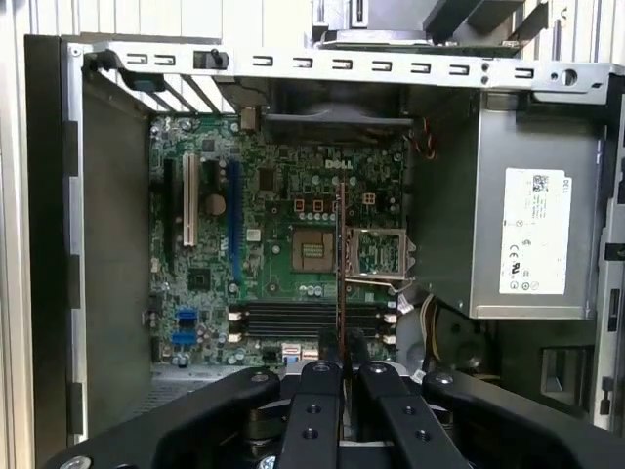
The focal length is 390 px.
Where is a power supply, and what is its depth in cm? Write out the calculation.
Position in the image: (532, 230)
Opposite edges: (504, 318), (513, 96)
Apparent size = √((513 − 504)² + (318 − 96)²) = 222 px
Actual size ≈ 13.6 cm
Depth = focal length × actual size / apparent size = 390 × 13.6 / 222 = 23.9 cm
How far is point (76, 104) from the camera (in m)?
0.217
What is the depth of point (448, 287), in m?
0.277
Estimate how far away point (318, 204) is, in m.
0.372
